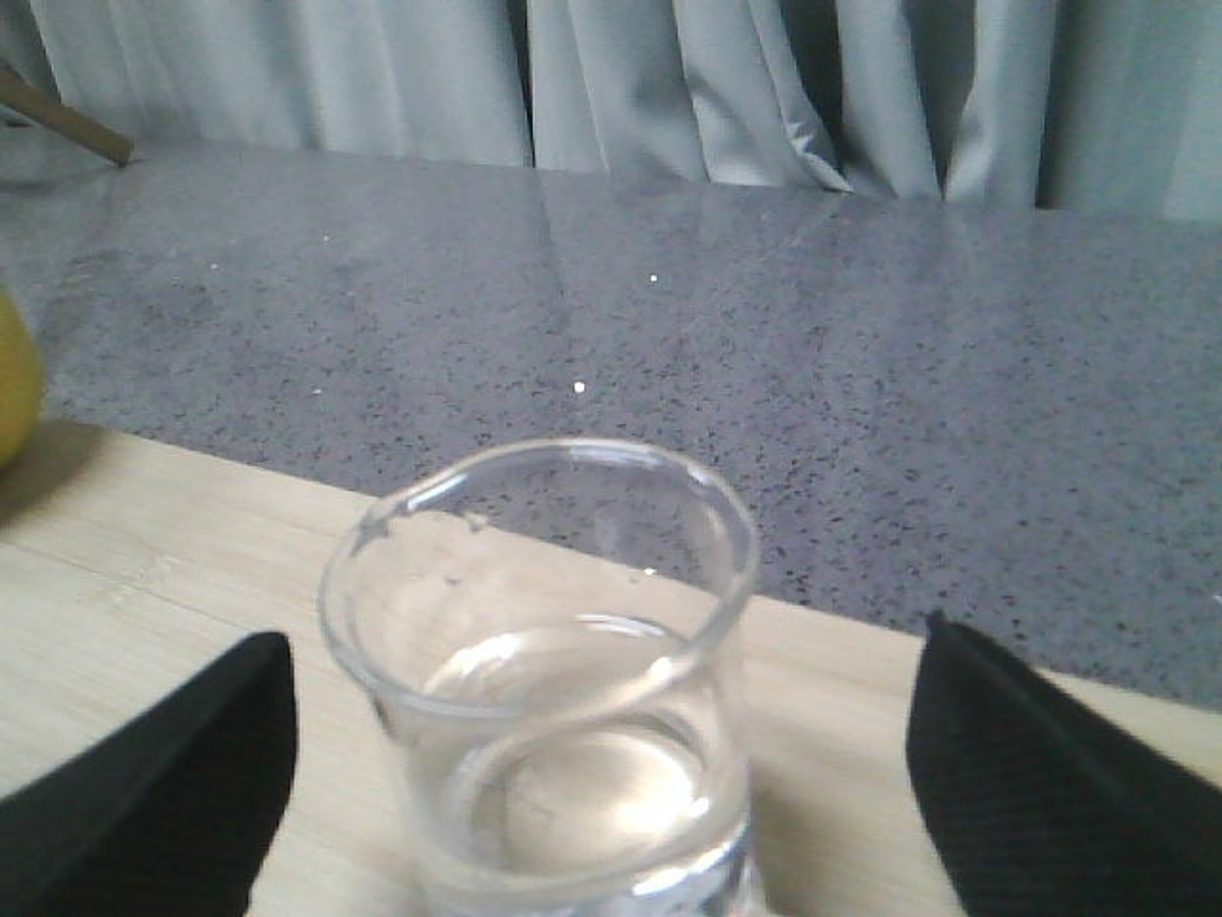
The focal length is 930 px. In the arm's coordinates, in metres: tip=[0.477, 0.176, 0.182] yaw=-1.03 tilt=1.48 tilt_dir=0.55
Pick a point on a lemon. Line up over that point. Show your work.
Lemon: pixel (20, 358)
Spot straight below the gripper: (650, 889)
Error right in the picture ~ -0.154 m
Error up in the picture ~ 0.142 m
Picture right, in the arm's axes = (cos(yaw), sin(yaw)) = (cos(-1.03), sin(-1.03)) = (0.515, -0.857)
Picture up, in the arm's axes = (-sin(yaw), cos(yaw)) = (0.857, 0.515)
Move = error right * picture right + error up * picture up = -0.154 * (0.515, -0.857) + 0.142 * (0.857, 0.515) = (0.042, 0.205) m
Target = tip + move = (0.477, 0.176) + (0.042, 0.205) = (0.519, 0.381) m
Distance to move = sqrt(0.042**2 + 0.205**2) = 0.209 m
Lined up before the move (within 0.02 m)? 0.209 >= 0.02, so no
